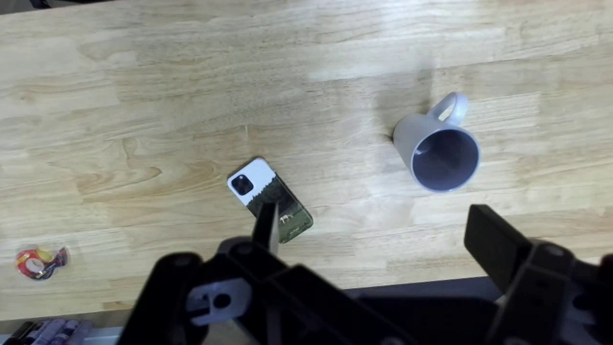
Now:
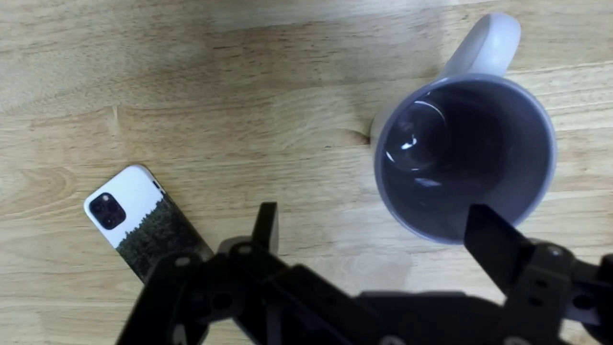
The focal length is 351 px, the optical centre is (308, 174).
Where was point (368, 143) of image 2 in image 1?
[391, 140]
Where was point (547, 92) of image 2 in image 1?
[484, 111]
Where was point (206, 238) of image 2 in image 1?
[299, 197]
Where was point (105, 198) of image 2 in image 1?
[241, 177]
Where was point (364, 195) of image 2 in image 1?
[388, 168]
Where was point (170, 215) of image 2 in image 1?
[279, 185]
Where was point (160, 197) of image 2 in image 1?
[274, 175]
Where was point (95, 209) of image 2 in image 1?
[234, 184]
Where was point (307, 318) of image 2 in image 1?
on the gripper
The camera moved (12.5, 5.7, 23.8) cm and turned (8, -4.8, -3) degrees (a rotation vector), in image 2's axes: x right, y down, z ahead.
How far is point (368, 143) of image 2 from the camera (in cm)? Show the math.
Match in image 1: (391, 140)
Lens distortion: small
Corrected for the turn = (391, 140) rotated by (-8, 4.8, 3) degrees = (423, 194)
Parallax in x = 423 - 368 = 55 px
Pixels from centre = 423 - 308 = 115 px
Depth = (focal length * move right - pixels from centre * move ahead) / parallax = (351 * 12.5 - 115 * 23.8) / 55 = (4387.5 - 2737) / 55 = 1650.5 / 55 = 30.0 cm
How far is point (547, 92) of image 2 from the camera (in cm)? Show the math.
Match in image 1: (484, 111)
Lens distortion: small
Corrected for the turn = (484, 111) rotated by (-8, 4.8, 3) degrees = (522, 169)
Parallax in y = 169 - 92 = 77 px
Pixels from centre = 169 - 174 = -5 px
Depth = (focal length * move down - pixels from centre * move ahead) / parallax = (351 * 5.7 - (-5) * 23.8) / 77 = (2000.7 - (-119)) / 77 = 2119.7 / 77 = 27.5 cm
